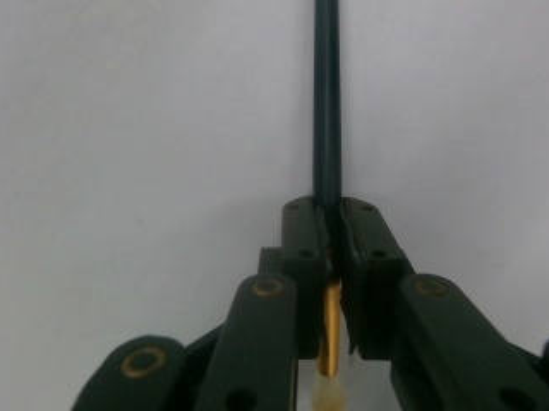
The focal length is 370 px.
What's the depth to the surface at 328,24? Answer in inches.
4.2 inches
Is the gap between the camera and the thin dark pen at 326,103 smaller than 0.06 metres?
No
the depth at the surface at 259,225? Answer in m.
0.115 metres
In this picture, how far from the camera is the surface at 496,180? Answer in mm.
114 millimetres
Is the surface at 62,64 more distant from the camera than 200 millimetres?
No
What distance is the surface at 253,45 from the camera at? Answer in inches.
4.4 inches
